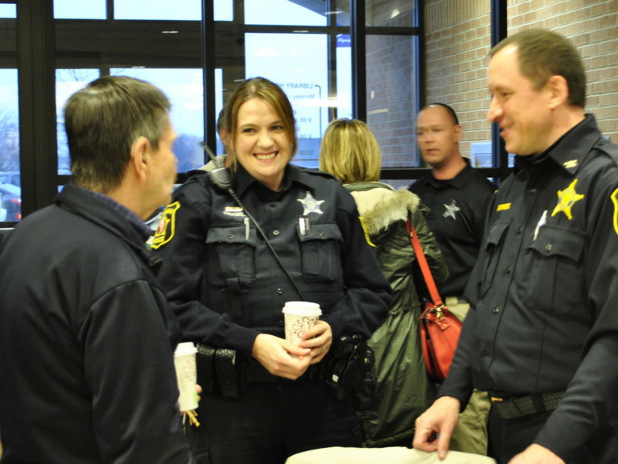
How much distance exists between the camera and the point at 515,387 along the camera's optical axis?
145 cm

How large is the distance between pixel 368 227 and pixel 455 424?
51.2 inches

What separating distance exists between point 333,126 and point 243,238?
1.30m

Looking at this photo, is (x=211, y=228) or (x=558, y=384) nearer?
(x=558, y=384)

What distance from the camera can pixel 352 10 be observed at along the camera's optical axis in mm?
3947

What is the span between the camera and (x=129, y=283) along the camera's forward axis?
104 cm

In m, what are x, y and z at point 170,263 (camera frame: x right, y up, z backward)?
(-0.39, -0.09, -1.85)

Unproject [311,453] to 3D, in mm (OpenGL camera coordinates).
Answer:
(5, -484, -1415)

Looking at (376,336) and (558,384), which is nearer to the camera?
(558,384)

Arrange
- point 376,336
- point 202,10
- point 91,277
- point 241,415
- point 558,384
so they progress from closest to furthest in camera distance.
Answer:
point 91,277
point 558,384
point 241,415
point 376,336
point 202,10

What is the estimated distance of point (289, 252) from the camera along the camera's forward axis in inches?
74.9

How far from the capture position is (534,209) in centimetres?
157

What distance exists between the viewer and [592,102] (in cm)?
447

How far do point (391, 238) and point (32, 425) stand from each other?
2023mm

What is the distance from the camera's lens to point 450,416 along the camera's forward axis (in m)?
1.57

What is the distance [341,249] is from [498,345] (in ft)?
2.14

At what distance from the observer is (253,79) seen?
1989mm

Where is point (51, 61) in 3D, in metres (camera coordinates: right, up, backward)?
(-1.35, 0.89, -3.45)

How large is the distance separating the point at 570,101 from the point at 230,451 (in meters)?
1.28

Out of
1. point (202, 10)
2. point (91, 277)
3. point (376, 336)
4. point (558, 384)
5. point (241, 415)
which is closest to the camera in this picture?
point (91, 277)

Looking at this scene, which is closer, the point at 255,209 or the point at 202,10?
the point at 255,209

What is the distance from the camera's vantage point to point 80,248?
104 cm

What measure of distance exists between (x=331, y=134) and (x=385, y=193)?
16.1 inches
